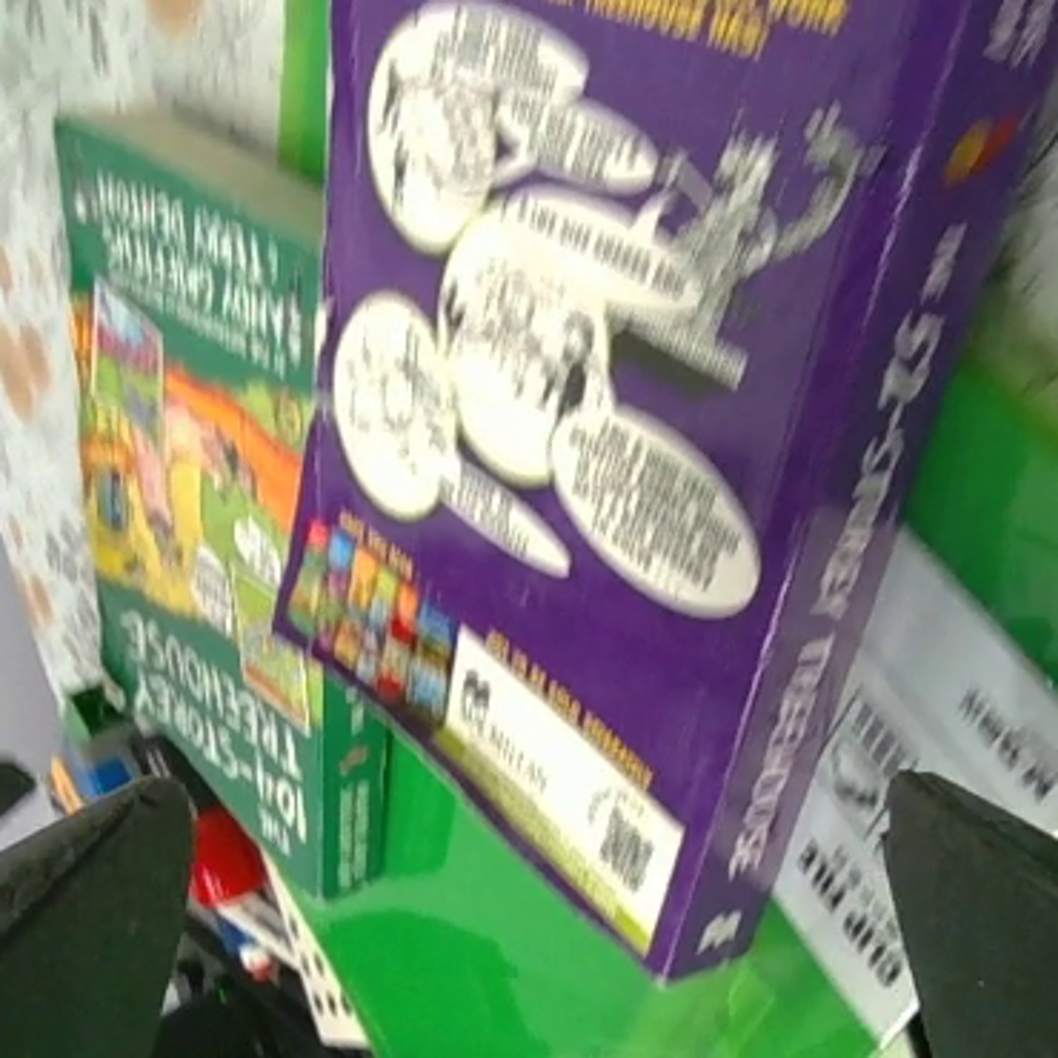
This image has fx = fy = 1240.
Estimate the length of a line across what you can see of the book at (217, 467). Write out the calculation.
Actual size ≈ 20.9 cm
Edge pixels: (176, 119), (262, 843)
Size in the image = √((262 − 176)² + (843 − 119)²) = 729 px
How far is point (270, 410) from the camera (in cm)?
29.8
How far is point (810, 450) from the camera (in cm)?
16.7
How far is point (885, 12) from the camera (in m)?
0.14
